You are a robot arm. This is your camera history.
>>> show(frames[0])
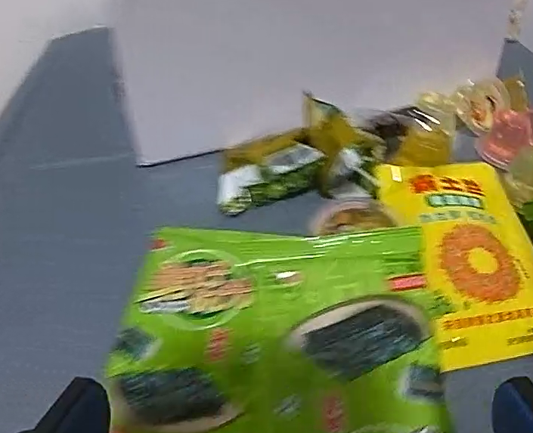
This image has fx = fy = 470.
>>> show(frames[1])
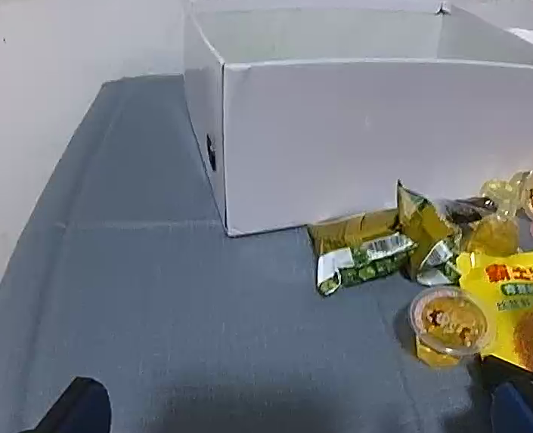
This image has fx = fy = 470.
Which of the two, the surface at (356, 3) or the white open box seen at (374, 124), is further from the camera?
The surface at (356, 3).

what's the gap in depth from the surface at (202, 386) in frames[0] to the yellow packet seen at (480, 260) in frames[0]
1.7 inches.

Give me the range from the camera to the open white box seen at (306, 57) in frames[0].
10.9 inches.

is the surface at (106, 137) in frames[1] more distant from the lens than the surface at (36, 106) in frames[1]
Nope.

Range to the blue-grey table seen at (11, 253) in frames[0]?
9.7 inches.

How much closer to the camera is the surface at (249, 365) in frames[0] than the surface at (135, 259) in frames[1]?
4.5 inches.

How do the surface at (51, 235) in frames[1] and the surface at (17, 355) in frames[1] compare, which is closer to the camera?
The surface at (17, 355) in frames[1].

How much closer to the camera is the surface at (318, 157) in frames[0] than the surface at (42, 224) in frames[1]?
2.9 inches.

